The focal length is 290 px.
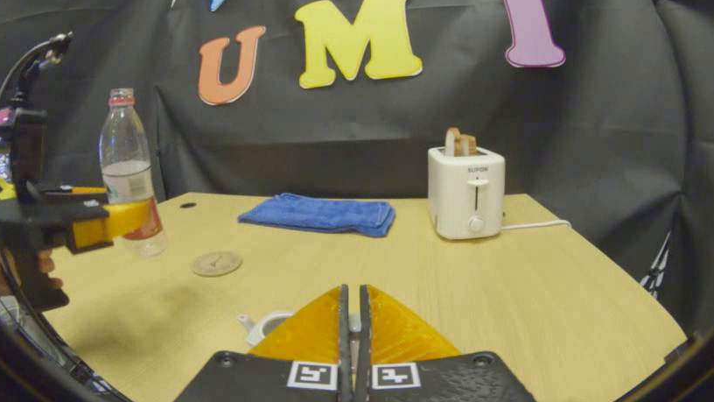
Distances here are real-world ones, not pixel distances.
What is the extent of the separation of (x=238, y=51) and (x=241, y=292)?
96.6cm

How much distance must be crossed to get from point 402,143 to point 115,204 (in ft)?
2.163

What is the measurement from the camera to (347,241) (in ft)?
1.775

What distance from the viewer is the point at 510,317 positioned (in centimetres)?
27.2

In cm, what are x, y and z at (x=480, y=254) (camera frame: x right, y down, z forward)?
(20.5, 10.2, 44.1)

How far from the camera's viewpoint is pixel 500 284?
34.5 centimetres

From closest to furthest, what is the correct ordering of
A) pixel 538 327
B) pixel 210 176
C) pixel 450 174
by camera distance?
pixel 538 327 → pixel 450 174 → pixel 210 176

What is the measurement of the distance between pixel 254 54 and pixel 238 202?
58.6 centimetres

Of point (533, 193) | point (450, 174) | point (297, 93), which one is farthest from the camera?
point (297, 93)

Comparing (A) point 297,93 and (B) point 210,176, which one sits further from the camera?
(B) point 210,176

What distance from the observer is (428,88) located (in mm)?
656

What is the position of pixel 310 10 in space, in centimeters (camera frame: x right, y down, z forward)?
(-14.6, -67.8, 71.8)

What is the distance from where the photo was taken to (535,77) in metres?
0.544

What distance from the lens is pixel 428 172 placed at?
0.687 m

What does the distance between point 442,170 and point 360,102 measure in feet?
1.222

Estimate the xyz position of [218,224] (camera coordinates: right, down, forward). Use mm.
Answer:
(-340, 69, 651)

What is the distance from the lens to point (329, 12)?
2.283 feet

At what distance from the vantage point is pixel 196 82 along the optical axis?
3.242ft

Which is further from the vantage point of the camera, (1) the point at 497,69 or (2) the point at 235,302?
(1) the point at 497,69

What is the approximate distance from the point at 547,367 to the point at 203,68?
4.541 feet

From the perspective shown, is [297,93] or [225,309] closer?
[225,309]

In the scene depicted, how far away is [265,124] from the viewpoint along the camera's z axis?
880mm

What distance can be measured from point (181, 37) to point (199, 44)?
0.704 ft
